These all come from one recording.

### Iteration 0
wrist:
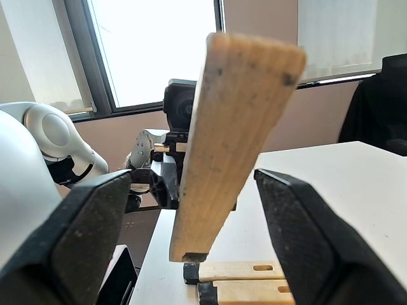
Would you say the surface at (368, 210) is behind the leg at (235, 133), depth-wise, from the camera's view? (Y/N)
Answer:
Y
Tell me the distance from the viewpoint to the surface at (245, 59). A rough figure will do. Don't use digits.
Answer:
seven centimetres

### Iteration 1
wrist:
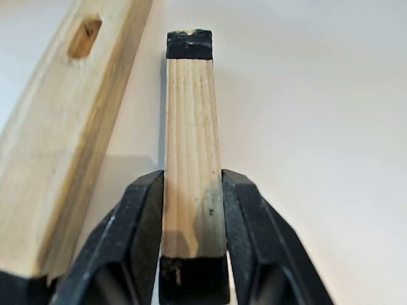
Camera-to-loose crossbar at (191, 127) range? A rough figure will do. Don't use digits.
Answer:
ten centimetres
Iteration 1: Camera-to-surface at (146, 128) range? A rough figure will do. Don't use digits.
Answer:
twelve centimetres

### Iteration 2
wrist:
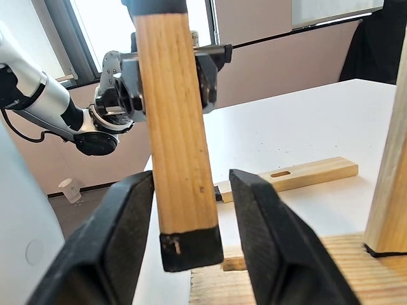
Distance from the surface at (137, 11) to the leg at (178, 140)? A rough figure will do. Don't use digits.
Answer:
seven centimetres
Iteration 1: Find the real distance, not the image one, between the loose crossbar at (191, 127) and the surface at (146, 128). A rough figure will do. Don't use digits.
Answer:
three centimetres
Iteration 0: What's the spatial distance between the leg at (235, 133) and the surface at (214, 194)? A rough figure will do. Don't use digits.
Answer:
four centimetres
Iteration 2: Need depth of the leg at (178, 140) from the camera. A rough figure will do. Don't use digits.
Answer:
nine centimetres
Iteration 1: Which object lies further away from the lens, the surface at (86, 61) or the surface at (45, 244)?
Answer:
the surface at (86, 61)
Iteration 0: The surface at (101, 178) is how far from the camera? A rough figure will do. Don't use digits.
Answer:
eight centimetres
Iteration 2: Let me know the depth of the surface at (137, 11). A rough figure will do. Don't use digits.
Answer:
ten centimetres
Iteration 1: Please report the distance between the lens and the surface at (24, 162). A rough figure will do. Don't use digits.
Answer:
eight centimetres
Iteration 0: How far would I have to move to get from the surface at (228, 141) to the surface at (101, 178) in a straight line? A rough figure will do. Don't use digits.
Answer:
six centimetres
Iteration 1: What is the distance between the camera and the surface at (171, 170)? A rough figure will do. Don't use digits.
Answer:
nine centimetres
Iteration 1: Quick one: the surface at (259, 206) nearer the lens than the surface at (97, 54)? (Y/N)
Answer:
Y
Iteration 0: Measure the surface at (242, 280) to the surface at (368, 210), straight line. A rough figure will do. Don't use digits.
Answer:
thirty-four centimetres
